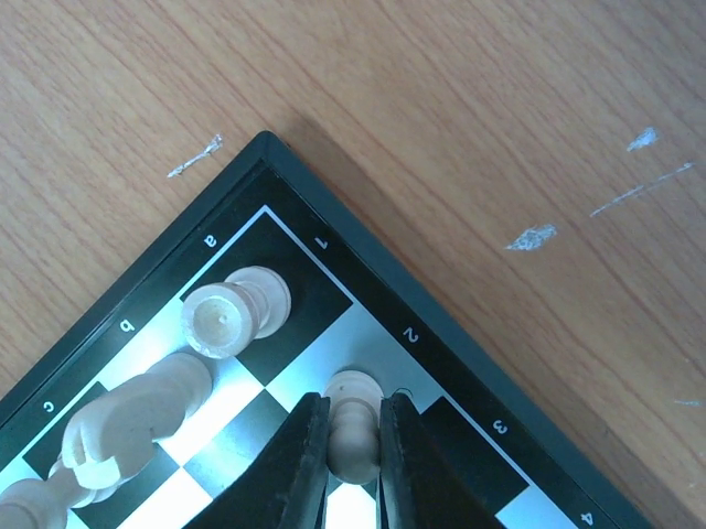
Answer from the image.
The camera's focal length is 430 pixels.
<question>how far sideways is the small cream turned pawn near (354, 391) from the tool tip
I need it in cm.</question>
<answer>0.1 centimetres left</answer>
<question>Relative to the gripper's current aim, how far over and up or down is the board near (364, 316)? I need it in cm.</question>
<answer>0.1 centimetres right, then 1.4 centimetres up</answer>
<question>Please estimate how far the board near (364, 316) lies ahead of the gripper tips along its pointing axis. I need it in cm.</question>
<answer>1.9 centimetres</answer>
<question>the depth at the small cream turned pawn near (354, 391)? I need it in cm.</question>
<answer>9.7 centimetres</answer>
